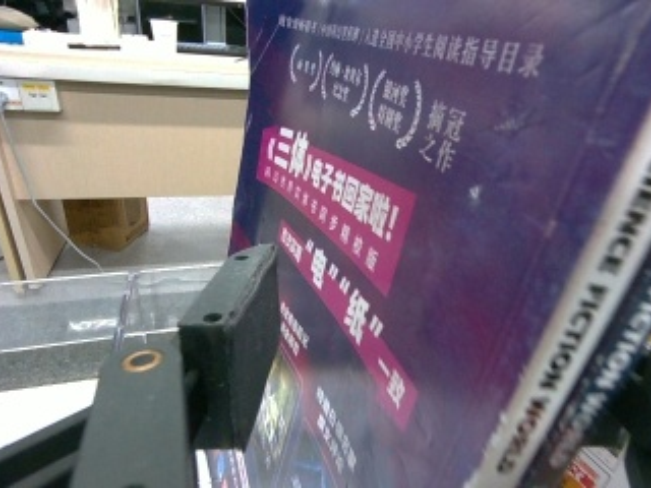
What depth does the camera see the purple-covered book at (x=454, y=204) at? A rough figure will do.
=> 0.07 m
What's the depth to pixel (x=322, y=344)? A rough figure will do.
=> 0.12 m
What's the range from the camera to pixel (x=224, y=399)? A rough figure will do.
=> 0.08 m
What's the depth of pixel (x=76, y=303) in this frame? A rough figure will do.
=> 0.23 m
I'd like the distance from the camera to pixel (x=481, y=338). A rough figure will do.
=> 0.06 m
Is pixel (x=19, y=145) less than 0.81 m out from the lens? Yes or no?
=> no
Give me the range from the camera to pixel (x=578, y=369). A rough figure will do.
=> 0.05 m
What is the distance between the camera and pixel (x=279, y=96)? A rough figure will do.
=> 0.18 m
